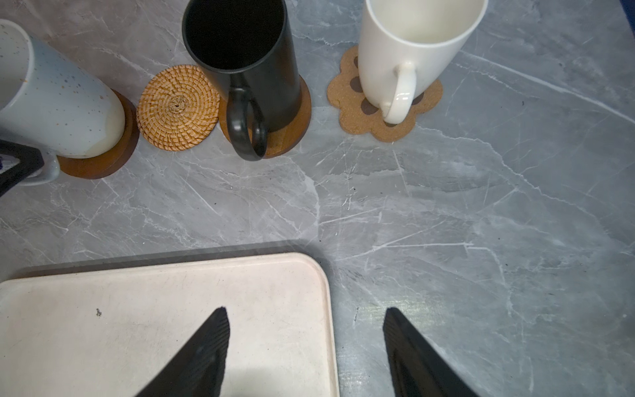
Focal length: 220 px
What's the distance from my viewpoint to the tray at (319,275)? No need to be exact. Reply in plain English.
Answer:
The z-distance from the camera to the tray at (319,275) is 23 centimeters.
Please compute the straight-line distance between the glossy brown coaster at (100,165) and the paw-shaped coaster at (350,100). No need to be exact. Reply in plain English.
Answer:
The glossy brown coaster at (100,165) and the paw-shaped coaster at (350,100) sit about 30 centimeters from each other.
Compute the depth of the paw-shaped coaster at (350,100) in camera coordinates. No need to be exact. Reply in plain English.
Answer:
The paw-shaped coaster at (350,100) lies at roughly 26 centimeters from the camera.
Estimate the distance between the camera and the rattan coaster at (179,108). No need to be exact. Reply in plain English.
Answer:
The distance from the camera to the rattan coaster at (179,108) is 27 centimeters.
